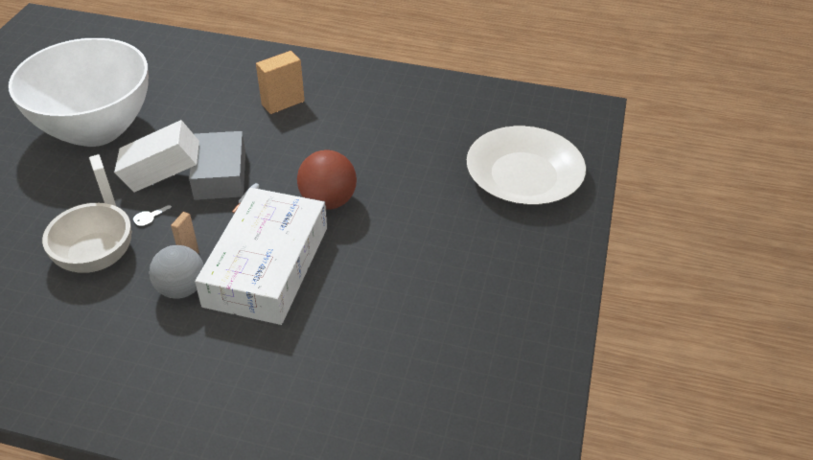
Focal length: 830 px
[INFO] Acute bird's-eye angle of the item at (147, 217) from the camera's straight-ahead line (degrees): 52
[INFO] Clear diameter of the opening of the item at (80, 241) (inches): 3.3
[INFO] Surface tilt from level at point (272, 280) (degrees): 0
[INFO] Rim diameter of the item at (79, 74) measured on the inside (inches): 6.2
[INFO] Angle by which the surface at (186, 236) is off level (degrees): 90
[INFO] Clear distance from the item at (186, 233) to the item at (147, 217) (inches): 2.8
